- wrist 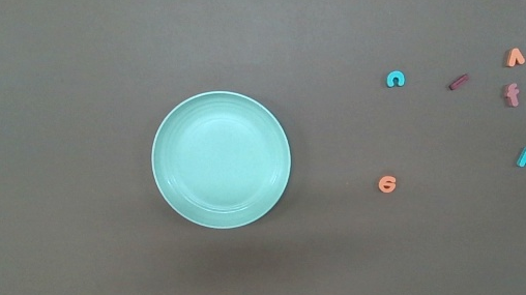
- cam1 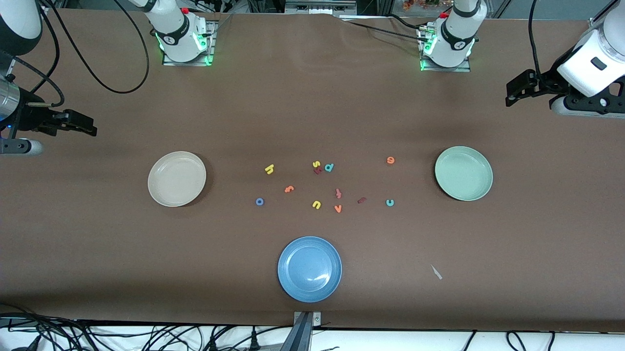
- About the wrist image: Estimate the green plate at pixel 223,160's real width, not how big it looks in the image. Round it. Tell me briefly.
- About 20 centimetres.
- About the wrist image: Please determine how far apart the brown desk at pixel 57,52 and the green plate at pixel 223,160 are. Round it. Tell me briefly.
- roughly 28 centimetres
